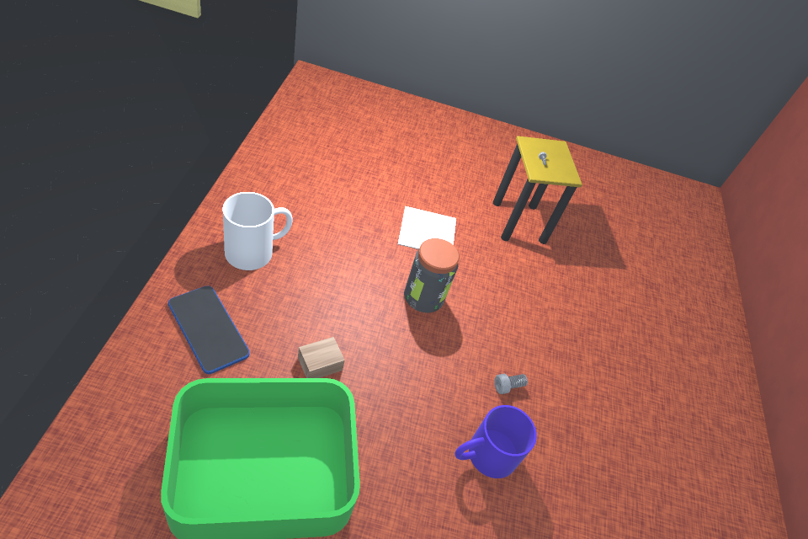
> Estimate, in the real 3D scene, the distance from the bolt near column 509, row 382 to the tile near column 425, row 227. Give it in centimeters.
36.5 centimetres.
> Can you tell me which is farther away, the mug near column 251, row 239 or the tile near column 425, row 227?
The tile.
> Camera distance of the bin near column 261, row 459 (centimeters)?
84.1 centimetres.
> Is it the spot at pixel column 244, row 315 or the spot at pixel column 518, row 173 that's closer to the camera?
The spot at pixel column 244, row 315.
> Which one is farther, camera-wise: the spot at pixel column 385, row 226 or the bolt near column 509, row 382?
The spot at pixel column 385, row 226.
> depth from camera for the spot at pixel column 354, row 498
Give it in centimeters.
75.9 centimetres.
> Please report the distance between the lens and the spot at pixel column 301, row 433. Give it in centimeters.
87.6 centimetres.
